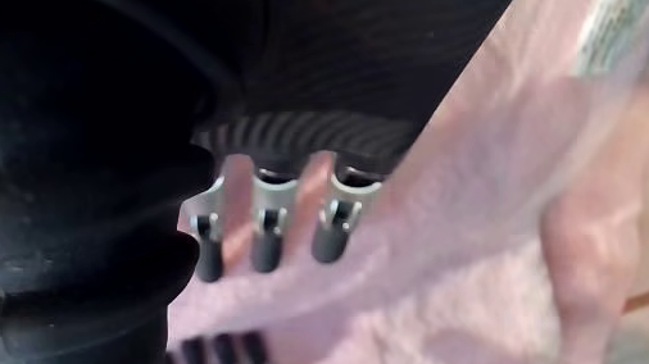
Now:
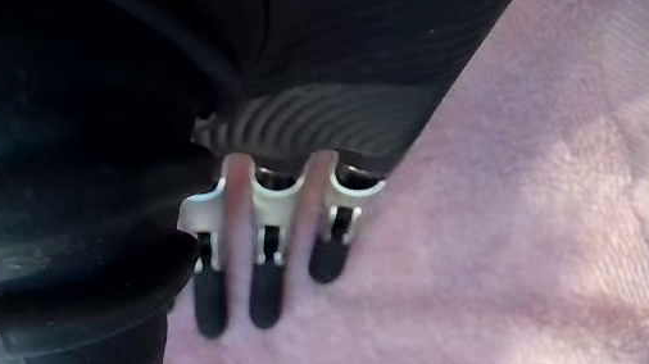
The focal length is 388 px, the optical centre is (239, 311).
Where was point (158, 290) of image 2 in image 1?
on the gripper
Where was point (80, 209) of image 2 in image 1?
on the gripper
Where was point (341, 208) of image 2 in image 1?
on the gripper
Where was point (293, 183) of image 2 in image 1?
on the gripper
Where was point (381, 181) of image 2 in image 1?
on the gripper
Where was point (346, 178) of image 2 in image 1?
on the gripper
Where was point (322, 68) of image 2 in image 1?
on the gripper
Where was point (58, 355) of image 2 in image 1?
on the gripper
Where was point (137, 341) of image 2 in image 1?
on the gripper
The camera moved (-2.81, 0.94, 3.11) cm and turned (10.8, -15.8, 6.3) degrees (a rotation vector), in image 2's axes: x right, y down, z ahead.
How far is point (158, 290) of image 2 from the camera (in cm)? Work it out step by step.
Same point in image 1: it moves with the camera, so can't triangulate
Depth: about 6.5 cm
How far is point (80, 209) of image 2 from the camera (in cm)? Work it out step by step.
Same point in image 1: it moves with the camera, so can't triangulate
Depth: about 5.0 cm
